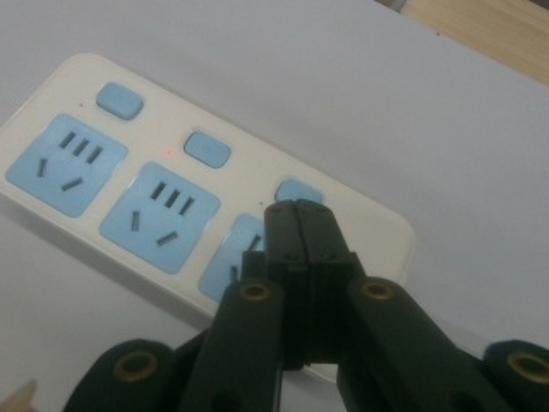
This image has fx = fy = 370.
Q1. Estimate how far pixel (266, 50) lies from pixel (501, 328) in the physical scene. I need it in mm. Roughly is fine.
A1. ~185 mm

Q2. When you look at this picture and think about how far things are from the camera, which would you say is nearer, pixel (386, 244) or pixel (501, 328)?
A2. pixel (386, 244)

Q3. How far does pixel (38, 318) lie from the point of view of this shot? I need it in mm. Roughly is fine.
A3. ~148 mm

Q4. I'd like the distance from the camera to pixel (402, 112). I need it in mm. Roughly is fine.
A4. ~210 mm

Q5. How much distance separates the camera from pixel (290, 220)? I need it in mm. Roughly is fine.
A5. ~102 mm

